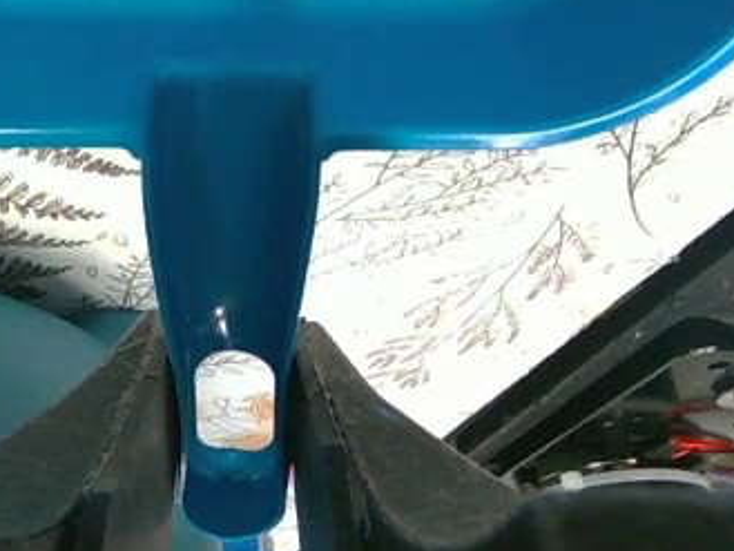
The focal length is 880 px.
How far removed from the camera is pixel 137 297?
21.8 centimetres

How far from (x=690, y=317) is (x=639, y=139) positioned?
9.9cm

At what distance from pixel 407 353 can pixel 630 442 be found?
0.348 feet

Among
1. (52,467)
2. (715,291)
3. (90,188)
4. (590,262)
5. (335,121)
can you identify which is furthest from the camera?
(715,291)

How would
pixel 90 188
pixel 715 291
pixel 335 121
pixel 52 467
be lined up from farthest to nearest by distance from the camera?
1. pixel 715 291
2. pixel 90 188
3. pixel 335 121
4. pixel 52 467

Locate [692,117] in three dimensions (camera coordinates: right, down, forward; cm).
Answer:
(6.1, -3.0, 17.5)

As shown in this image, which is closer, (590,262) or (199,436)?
(199,436)

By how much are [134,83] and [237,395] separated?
0.04 metres

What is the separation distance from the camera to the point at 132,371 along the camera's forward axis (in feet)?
0.36

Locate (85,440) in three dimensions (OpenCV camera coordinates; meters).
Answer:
(-0.029, 0.017, 0.087)

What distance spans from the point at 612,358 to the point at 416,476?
8.39 inches

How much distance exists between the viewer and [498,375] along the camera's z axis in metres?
0.28

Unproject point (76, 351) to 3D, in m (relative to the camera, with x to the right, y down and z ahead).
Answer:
(-0.066, 0.017, 0.193)

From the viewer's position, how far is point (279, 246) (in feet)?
0.35

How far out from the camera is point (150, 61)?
104 millimetres

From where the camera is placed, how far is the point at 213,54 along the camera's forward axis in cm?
10.5

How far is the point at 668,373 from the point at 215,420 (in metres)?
0.20

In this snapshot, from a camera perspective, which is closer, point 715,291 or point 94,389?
point 94,389

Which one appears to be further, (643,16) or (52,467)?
(643,16)

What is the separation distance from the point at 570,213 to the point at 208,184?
0.12 metres

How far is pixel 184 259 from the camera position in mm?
106

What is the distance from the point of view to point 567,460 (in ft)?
1.06

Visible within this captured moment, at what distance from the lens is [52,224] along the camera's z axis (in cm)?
18.7
